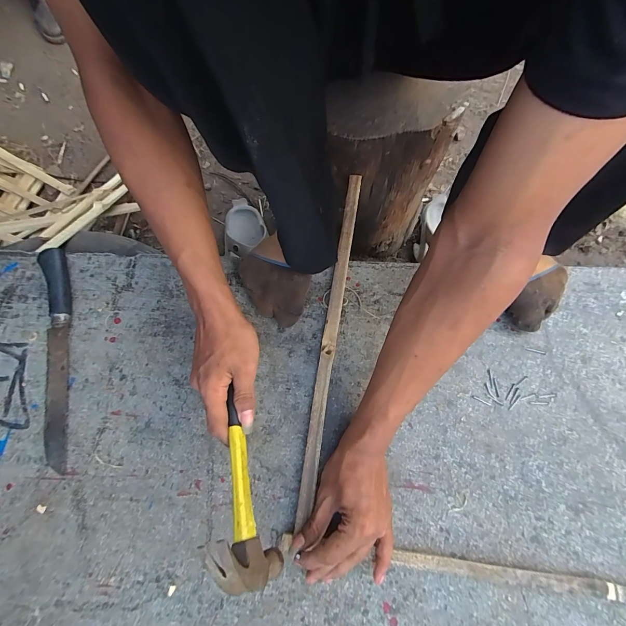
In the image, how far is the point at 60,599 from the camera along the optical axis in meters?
0.33

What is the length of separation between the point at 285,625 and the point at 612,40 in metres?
0.50

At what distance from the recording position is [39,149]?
0.90 metres

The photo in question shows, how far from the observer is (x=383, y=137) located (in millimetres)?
458

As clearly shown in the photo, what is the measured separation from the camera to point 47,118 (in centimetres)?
93.5

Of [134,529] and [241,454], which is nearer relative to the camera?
[241,454]

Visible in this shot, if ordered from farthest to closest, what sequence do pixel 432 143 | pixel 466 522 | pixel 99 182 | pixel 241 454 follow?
pixel 99 182
pixel 432 143
pixel 466 522
pixel 241 454

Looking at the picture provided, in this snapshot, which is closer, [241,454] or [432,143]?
[241,454]

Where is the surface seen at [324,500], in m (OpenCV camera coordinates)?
(0.011, 0.188, 0.315)

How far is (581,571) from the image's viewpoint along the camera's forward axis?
32.4 centimetres

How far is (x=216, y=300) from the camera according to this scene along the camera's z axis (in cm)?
31.4

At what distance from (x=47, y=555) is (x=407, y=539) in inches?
15.35

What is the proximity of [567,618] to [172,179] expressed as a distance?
0.57 metres

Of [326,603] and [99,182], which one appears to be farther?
[99,182]

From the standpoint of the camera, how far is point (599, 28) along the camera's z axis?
0.14 m

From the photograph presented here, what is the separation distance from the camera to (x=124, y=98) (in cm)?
26.7

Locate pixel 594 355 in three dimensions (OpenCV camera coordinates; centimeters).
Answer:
(35.9, 5.4, 40.1)

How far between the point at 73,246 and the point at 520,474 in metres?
0.76

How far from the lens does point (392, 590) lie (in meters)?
0.32

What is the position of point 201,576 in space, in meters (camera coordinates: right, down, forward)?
(-0.119, 0.279, 0.332)

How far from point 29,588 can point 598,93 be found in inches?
24.33

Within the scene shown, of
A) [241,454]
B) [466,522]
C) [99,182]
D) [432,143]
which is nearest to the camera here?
[241,454]

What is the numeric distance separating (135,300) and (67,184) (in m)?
0.66
